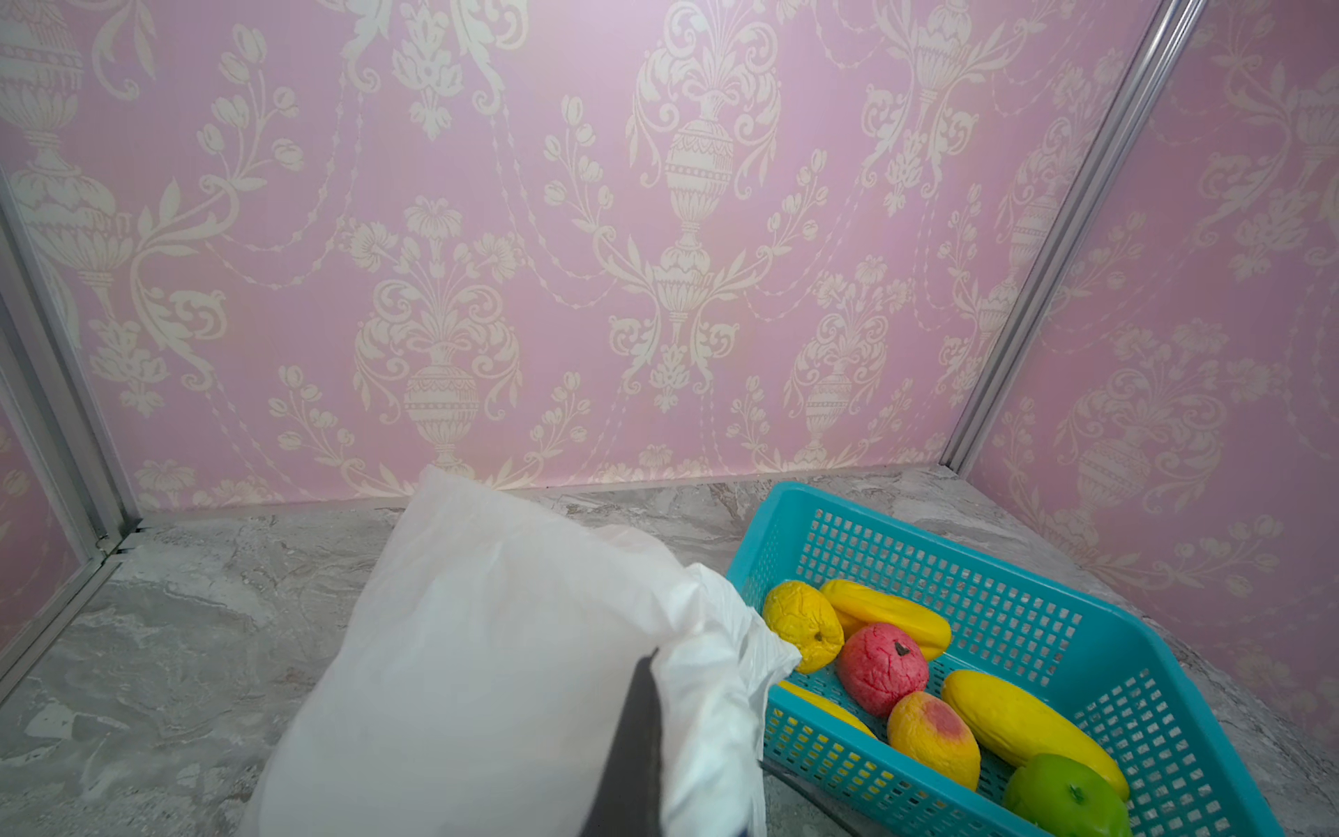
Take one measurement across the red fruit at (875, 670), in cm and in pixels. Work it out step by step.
Actual span ≈ 7.6 cm
Edge pixels: (847, 691), (915, 642)
Span in the image = √((915 - 847)² + (691 - 642)²) = 84 px
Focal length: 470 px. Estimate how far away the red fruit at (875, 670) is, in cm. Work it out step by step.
Depth = focal length · actual span / span in the image = 470 · 7.6 / 84 = 42.5 cm
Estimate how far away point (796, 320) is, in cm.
68.1
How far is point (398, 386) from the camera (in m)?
0.55
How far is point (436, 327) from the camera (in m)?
0.53
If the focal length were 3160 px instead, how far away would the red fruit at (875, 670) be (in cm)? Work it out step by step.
Depth = focal length · actual span / span in the image = 3160 · 7.6 / 84 = 285.9 cm
